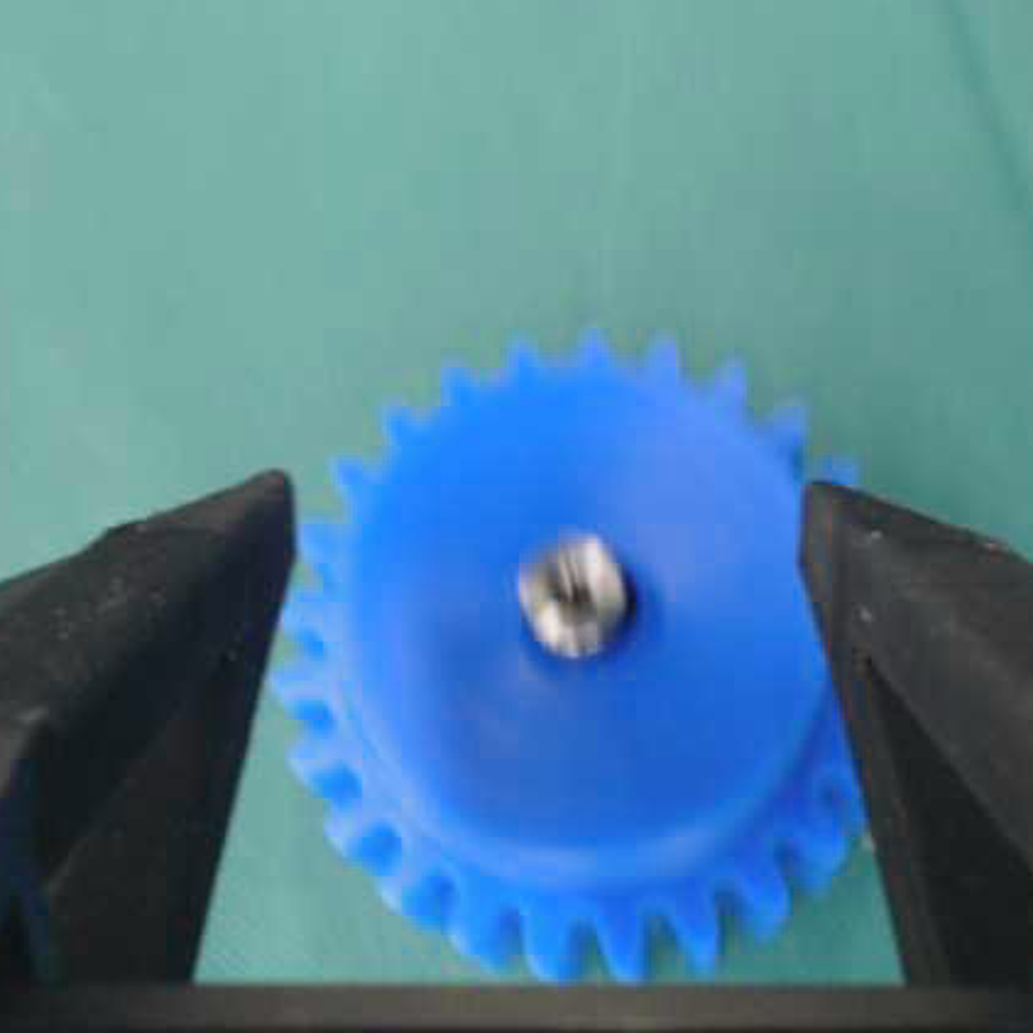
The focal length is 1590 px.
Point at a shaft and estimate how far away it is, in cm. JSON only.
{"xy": [576, 596], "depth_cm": 18.4}
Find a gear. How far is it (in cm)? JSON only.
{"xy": [583, 789], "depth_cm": 17.9}
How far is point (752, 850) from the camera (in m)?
0.187
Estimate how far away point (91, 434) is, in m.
0.245
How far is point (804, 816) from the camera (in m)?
0.187
